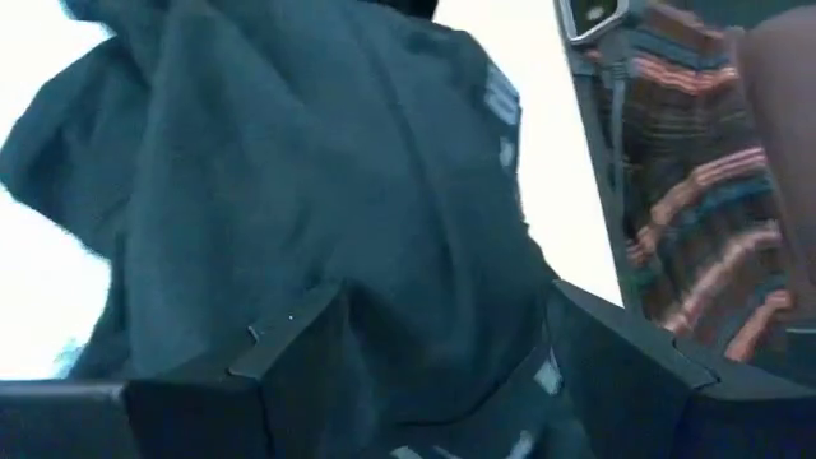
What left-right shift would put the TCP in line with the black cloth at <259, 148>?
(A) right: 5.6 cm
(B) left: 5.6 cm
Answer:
(B)
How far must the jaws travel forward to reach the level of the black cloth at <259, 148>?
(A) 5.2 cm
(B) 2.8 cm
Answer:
(B)
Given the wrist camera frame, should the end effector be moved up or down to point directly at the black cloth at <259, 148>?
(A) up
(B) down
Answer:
(A)
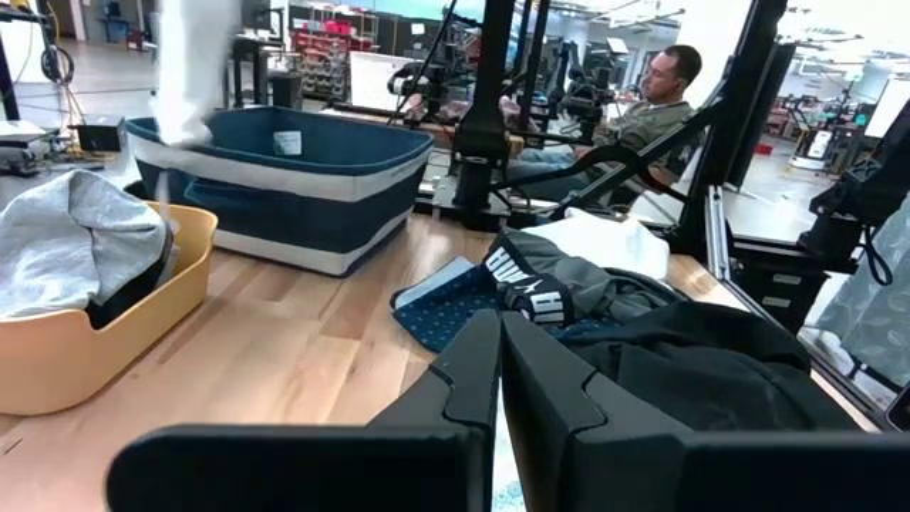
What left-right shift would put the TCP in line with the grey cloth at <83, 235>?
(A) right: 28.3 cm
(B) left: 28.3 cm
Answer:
(B)
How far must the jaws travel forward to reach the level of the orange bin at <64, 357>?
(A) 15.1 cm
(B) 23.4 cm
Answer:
(A)
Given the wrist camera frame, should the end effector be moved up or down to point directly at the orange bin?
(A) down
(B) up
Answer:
(A)
